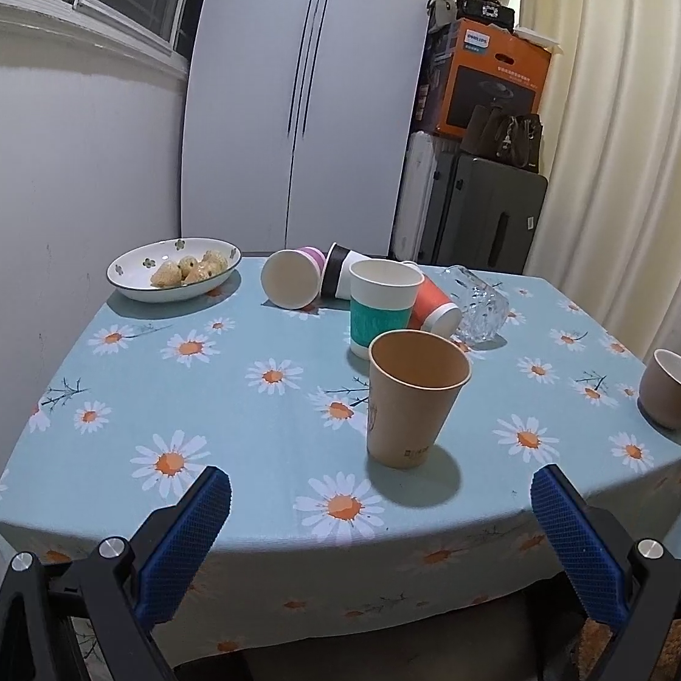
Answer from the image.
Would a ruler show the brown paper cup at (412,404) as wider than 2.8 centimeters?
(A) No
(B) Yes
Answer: B
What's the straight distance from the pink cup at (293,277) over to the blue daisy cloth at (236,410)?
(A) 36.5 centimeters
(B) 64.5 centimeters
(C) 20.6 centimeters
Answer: C
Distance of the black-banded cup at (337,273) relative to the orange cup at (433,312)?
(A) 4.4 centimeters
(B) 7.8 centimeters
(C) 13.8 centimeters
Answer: C
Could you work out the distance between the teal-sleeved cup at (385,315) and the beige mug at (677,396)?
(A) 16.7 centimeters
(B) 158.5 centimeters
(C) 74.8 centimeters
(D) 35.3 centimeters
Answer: D
